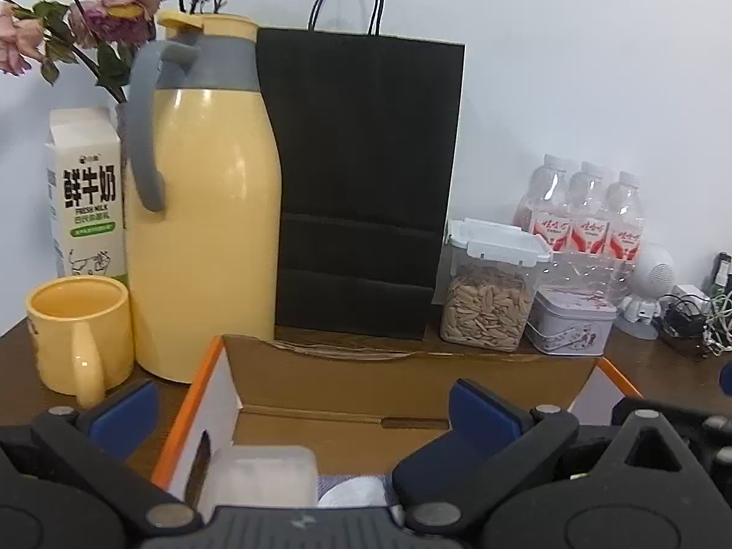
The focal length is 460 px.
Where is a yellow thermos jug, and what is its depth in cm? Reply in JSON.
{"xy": [204, 229], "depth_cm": 34.6}
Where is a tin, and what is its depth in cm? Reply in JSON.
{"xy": [574, 321], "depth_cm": 46.5}
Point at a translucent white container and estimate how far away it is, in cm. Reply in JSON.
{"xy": [268, 473], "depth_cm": 23.9}
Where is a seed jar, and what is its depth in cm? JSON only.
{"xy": [488, 290], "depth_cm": 46.4}
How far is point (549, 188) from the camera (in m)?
0.528
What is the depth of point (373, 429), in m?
0.347
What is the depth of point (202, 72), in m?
0.323
